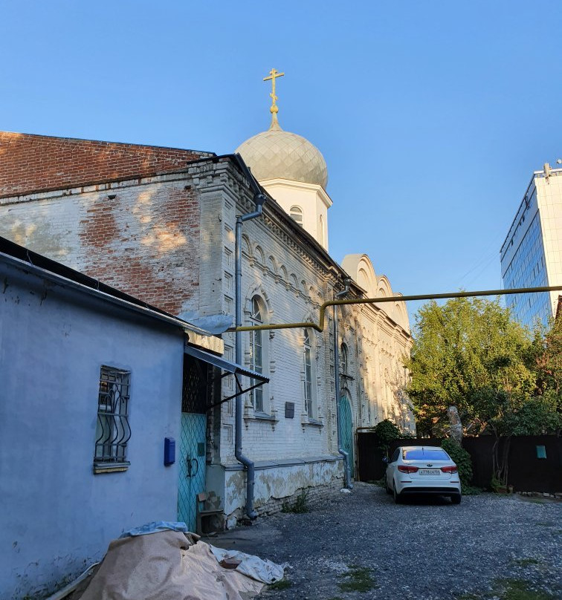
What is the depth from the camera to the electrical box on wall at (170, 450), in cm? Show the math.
Edges: (169, 437), (169, 466)
Actual span parallel to the image plane ≈ 40.2 cm
Apparent span = 466 - 437 = 29 px
Focal length ≈ 590 px
Depth = focal length × actual span / apparent span = 590 × 40.2 / 29 = 817.9 cm
